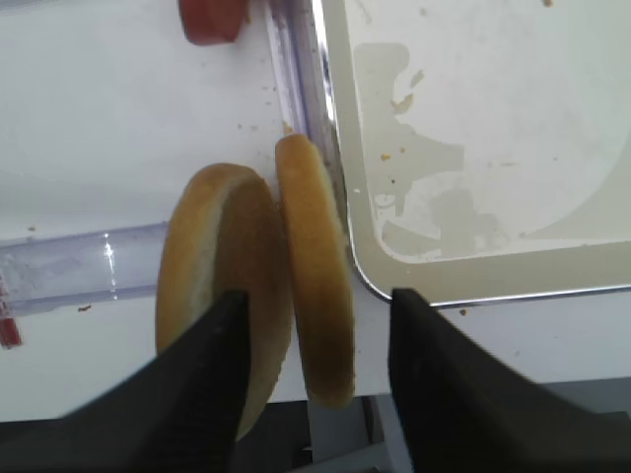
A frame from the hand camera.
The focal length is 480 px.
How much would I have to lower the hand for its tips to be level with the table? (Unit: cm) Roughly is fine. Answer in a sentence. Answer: To bring its tips level with the table, the hand must descend 10cm.
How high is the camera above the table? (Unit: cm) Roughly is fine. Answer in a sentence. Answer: The camera is 21cm above the table.
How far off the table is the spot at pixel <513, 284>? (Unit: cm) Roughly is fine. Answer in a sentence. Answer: Measured up from the table, the spot at pixel <513, 284> is at 2cm.
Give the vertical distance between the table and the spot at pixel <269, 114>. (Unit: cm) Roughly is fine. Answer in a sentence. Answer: The spot at pixel <269, 114> is 0cm above the table.
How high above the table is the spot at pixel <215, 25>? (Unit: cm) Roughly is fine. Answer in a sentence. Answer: Relative to the table, the height of the spot at pixel <215, 25> is 4cm.
